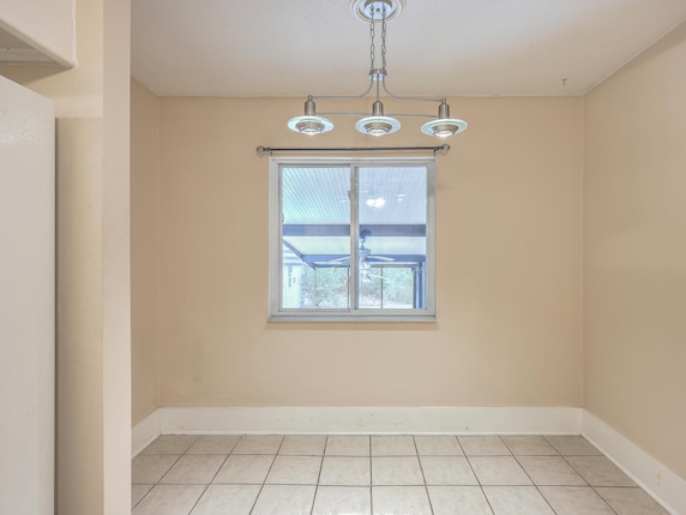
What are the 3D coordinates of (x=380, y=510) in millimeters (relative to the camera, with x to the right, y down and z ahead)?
(199, 1317, 1860)

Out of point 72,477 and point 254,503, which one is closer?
point 72,477

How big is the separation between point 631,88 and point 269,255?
8.50 feet

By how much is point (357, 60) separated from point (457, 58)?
23.9 inches

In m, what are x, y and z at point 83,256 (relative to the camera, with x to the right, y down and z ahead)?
(-0.79, 0.00, 1.12)

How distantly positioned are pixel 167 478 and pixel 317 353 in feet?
3.85

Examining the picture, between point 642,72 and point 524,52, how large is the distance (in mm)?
684

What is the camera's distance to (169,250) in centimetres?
275

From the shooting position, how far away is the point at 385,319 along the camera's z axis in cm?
269

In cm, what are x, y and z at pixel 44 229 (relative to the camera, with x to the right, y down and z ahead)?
(-84, -8, 104)

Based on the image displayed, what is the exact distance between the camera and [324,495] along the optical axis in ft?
6.54

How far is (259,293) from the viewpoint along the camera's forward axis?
2725 mm

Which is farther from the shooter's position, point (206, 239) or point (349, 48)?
point (206, 239)

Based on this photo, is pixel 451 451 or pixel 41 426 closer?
pixel 41 426

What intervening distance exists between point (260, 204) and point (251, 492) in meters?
1.85

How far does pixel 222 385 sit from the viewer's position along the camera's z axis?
2734mm

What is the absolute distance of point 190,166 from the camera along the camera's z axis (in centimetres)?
274

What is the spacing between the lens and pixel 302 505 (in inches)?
75.5

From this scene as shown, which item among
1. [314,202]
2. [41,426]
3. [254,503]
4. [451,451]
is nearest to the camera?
[41,426]

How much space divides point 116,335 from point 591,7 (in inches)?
97.8

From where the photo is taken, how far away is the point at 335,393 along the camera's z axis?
270cm

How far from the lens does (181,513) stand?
1898mm

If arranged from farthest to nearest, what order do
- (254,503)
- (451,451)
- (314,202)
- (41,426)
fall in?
(314,202) > (451,451) > (254,503) > (41,426)
